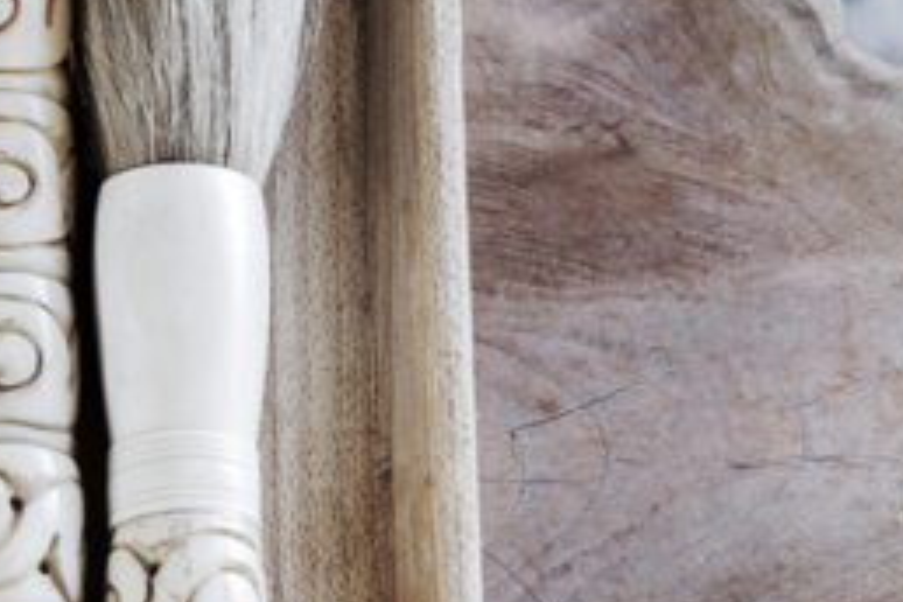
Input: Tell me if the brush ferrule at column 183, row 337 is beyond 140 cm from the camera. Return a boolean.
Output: False
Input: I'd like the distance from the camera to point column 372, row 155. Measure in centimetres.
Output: 79.4 cm.
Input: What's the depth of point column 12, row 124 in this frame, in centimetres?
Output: 76.0 cm.
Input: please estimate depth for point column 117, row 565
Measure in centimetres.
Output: 74.3 cm.
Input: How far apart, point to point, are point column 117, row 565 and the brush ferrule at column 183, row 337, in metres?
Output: 0.038 m.
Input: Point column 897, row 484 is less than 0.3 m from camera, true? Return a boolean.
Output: False
